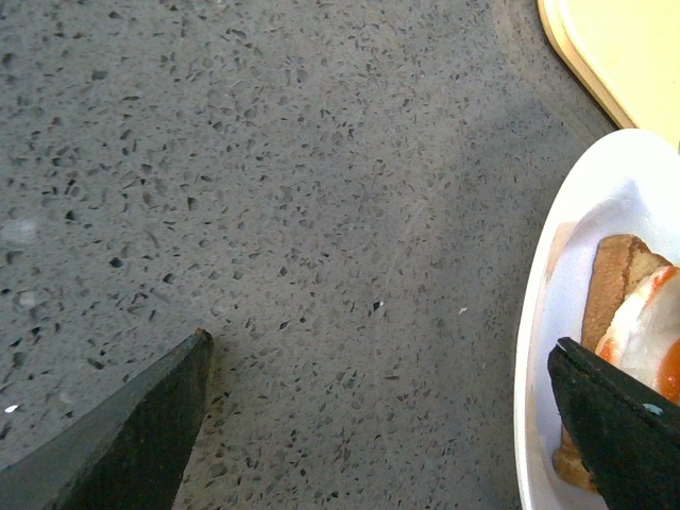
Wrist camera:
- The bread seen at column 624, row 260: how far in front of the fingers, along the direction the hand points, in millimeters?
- 88 millimeters
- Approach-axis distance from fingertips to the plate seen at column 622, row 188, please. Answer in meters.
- 0.096 meters
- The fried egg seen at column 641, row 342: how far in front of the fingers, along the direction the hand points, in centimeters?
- 5.7 centimeters
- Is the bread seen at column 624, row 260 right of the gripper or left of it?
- right
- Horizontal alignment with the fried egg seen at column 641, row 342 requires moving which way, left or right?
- right
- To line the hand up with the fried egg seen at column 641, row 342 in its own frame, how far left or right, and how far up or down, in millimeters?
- right by 117 millimeters, down by 48 millimeters
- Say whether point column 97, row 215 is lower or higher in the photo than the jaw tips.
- higher
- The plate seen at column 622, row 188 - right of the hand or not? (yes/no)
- yes
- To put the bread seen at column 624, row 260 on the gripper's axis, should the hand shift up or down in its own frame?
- down
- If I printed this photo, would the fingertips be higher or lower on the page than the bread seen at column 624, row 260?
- lower
